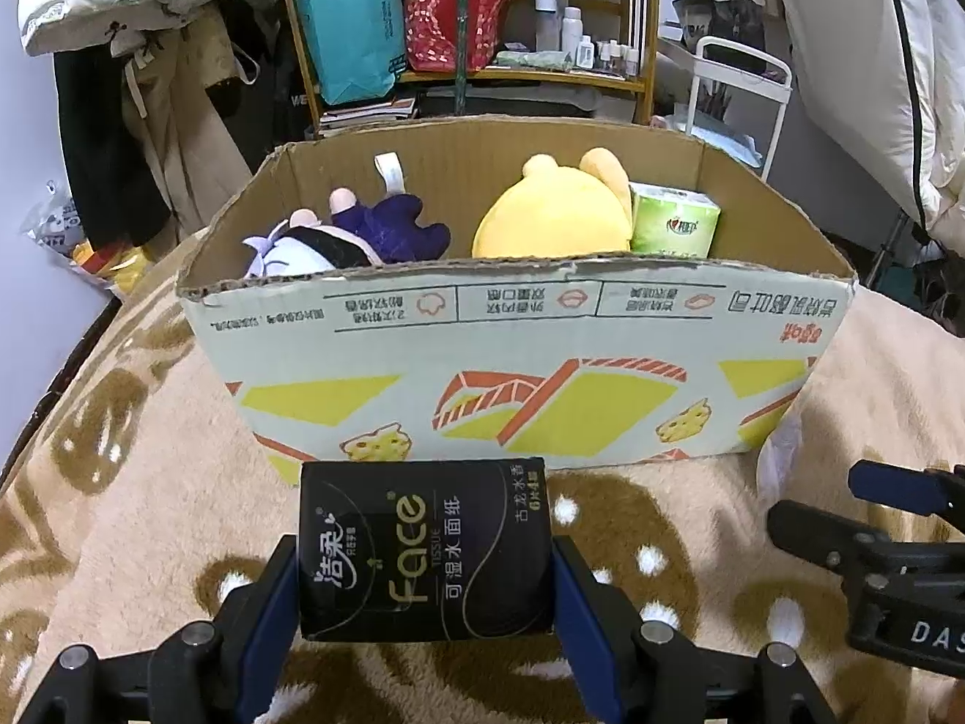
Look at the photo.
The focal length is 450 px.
The estimated width of the black tissue pack at (425, 549) is 0.063 m.
